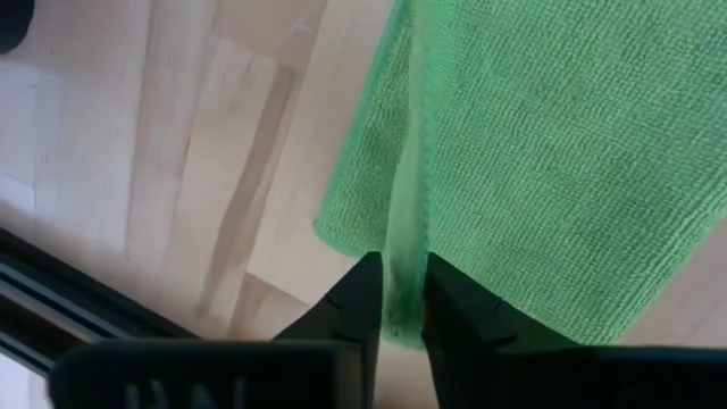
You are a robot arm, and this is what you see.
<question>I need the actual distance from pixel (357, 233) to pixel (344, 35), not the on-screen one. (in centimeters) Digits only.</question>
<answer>7.8</answer>
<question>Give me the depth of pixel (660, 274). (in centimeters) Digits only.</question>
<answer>13.2</answer>
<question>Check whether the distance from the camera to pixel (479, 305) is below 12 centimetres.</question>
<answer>yes</answer>
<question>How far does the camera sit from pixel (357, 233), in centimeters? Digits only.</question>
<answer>15.7</answer>
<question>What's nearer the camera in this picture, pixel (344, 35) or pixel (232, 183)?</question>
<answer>pixel (344, 35)</answer>
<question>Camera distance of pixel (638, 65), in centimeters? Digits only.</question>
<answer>12.0</answer>
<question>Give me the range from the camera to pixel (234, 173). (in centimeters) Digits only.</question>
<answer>16.7</answer>
